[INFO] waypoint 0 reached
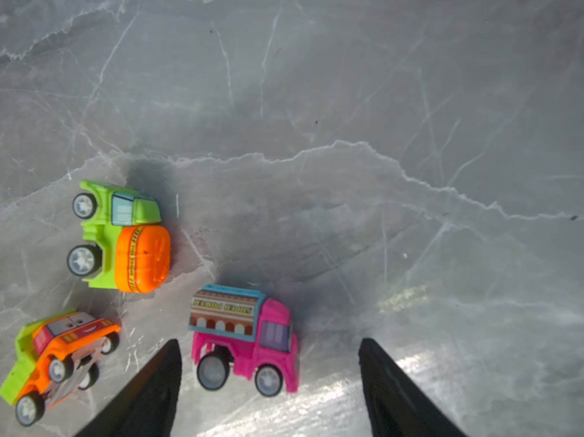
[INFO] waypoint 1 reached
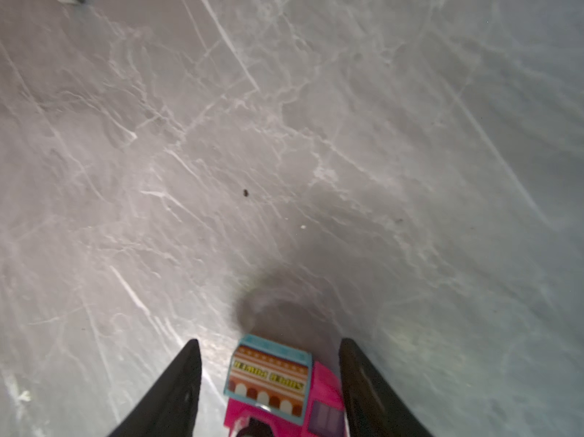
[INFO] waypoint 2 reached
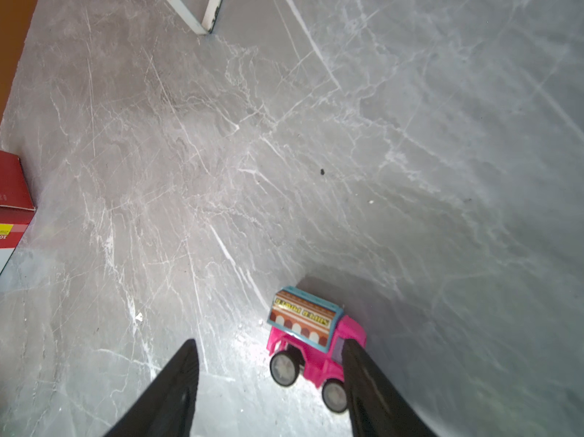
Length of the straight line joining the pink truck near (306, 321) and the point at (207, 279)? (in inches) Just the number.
3.3
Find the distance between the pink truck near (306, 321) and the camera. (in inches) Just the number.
4.2
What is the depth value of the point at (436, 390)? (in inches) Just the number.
4.5
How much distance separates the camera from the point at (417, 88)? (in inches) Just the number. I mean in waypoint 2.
5.1
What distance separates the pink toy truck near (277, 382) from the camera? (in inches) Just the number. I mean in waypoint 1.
3.5
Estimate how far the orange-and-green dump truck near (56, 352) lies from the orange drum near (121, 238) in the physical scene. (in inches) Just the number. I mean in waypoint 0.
2.2
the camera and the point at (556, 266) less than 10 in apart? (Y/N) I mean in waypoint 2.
Y
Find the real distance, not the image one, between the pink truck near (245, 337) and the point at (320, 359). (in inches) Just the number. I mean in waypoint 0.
1.8
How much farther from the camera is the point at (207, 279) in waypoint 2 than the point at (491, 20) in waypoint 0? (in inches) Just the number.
1.8
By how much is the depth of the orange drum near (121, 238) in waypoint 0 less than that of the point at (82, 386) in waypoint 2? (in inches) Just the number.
3.6
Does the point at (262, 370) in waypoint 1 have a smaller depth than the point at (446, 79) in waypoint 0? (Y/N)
Y
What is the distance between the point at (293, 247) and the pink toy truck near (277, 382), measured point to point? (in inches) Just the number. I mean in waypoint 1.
1.9
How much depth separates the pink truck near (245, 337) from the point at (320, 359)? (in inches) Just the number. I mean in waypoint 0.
0.9
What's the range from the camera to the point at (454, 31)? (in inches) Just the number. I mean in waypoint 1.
4.1
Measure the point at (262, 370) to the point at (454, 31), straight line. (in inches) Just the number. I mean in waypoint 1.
5.8
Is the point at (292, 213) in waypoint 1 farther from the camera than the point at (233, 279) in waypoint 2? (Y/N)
N
